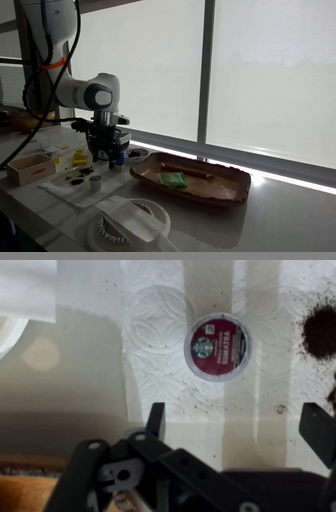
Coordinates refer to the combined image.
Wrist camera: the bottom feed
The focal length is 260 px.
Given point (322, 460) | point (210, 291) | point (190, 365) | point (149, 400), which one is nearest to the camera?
point (322, 460)

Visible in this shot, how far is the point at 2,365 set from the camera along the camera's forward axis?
23.2 cm

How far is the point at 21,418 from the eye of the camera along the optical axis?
245 millimetres

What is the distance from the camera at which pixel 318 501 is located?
75mm

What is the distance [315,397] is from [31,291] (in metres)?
0.253

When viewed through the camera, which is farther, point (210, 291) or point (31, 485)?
point (31, 485)

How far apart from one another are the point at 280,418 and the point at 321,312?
0.103m

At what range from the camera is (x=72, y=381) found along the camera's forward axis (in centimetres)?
23.5

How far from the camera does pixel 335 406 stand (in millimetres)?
238

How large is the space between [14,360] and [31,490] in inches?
4.68

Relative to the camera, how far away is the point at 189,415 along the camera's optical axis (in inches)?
9.50

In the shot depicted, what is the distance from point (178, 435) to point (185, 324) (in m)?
0.104

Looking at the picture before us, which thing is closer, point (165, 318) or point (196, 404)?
point (165, 318)

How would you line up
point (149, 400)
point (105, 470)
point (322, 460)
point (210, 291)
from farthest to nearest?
point (149, 400) > point (210, 291) > point (322, 460) > point (105, 470)

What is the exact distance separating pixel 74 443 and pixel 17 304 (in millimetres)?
130

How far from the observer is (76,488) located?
0.086 meters

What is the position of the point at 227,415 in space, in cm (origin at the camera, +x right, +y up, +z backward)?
(5.7, -2.8, -24.2)

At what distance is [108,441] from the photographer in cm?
25.0

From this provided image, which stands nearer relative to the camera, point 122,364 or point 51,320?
point 51,320

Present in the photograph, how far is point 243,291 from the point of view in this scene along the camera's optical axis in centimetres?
21.2

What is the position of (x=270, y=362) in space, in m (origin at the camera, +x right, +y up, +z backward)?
(0.093, 0.021, -0.228)

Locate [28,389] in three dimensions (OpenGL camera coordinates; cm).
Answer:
(-12.4, -0.3, -23.7)

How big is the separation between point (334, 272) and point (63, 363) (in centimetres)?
24.3
